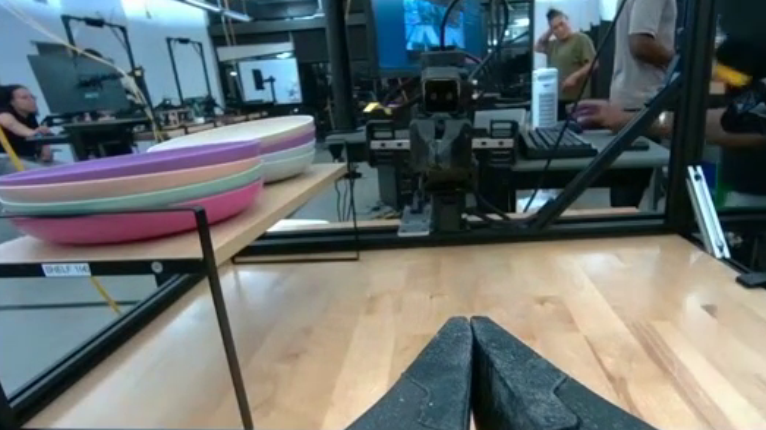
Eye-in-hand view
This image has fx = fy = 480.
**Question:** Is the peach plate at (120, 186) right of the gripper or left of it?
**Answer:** left

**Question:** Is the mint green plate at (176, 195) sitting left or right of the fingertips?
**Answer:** left

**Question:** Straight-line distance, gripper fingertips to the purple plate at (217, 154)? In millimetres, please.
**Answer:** 318 mm

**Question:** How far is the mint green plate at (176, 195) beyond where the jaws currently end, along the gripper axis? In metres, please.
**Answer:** 0.239 m

